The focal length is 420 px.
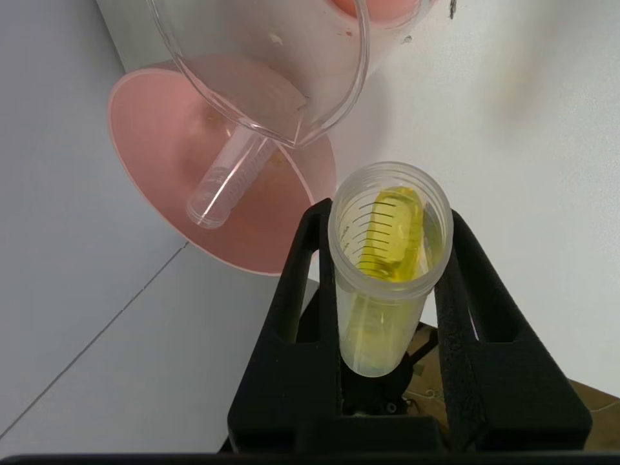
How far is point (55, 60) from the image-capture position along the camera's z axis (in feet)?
0.96

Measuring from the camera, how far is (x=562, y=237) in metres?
0.25

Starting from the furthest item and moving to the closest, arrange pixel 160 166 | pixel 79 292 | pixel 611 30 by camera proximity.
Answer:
pixel 79 292 > pixel 160 166 > pixel 611 30

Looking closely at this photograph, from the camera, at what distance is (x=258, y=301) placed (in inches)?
26.63

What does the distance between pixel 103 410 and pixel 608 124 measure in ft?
1.60

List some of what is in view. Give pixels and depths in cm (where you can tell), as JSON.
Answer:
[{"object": "beaker", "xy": [273, 65]}, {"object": "bowl", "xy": [151, 128], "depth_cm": 28.7}, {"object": "yellow tube", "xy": [390, 258]}]

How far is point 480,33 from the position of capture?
0.644 feet

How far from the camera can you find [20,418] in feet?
1.17

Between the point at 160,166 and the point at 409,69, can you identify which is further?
the point at 160,166

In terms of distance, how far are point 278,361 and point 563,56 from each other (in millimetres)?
196

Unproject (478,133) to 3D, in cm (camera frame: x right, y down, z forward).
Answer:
(9.7, -5.7, 23.2)

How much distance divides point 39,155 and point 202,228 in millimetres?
120

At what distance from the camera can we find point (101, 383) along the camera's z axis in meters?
0.42

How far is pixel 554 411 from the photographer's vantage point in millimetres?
61

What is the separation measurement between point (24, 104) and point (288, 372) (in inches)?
11.71

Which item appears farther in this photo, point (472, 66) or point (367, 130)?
point (367, 130)

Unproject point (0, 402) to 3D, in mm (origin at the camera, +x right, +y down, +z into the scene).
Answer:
(-234, 129, 338)

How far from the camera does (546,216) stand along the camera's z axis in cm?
24.7
